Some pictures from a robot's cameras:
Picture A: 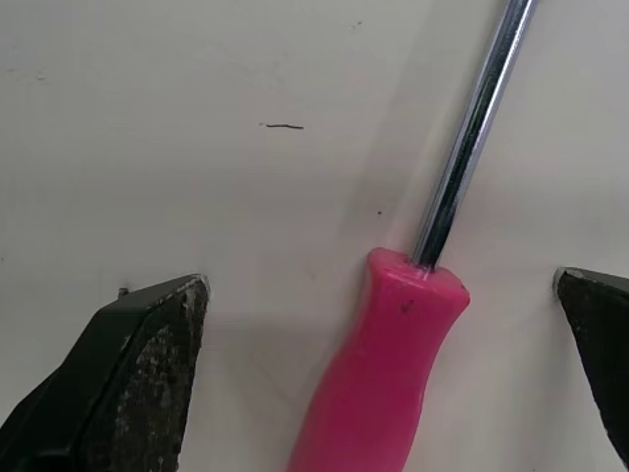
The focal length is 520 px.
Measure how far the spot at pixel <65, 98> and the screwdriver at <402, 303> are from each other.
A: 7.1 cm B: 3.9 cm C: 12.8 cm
A: 7.1 cm
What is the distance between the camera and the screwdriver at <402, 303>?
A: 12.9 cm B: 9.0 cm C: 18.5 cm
B: 9.0 cm
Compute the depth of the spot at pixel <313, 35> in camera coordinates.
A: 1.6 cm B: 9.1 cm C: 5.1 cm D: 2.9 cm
B: 9.1 cm
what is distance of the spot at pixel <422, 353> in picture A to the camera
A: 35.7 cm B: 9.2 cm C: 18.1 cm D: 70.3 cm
B: 9.2 cm
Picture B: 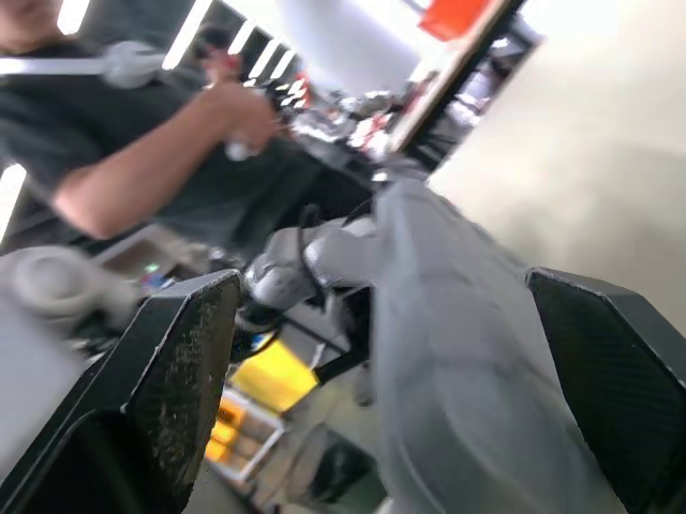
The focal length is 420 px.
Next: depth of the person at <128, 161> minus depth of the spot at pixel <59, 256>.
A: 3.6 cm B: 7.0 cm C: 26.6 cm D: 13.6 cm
C: 26.6 cm
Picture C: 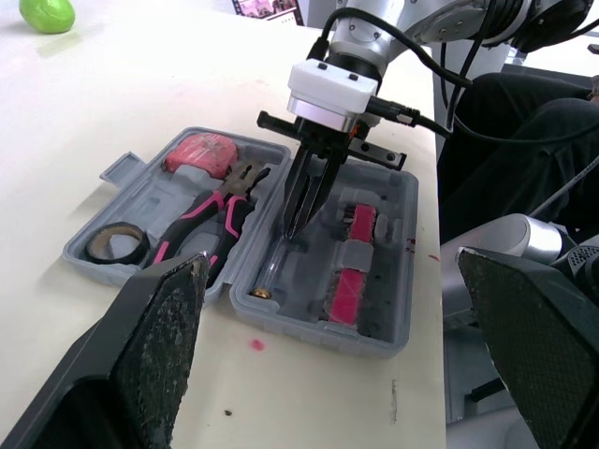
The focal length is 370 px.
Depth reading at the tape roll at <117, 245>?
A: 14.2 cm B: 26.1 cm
B: 26.1 cm
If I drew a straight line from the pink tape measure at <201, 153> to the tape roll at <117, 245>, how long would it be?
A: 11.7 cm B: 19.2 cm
A: 11.7 cm
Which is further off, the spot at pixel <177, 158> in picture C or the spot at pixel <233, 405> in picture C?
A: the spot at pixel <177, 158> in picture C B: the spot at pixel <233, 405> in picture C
A: the spot at pixel <177, 158> in picture C
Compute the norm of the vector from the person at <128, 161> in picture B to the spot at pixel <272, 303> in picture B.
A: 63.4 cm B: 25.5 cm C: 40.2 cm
C: 40.2 cm
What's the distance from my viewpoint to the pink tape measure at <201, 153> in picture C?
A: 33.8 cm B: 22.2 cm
A: 33.8 cm
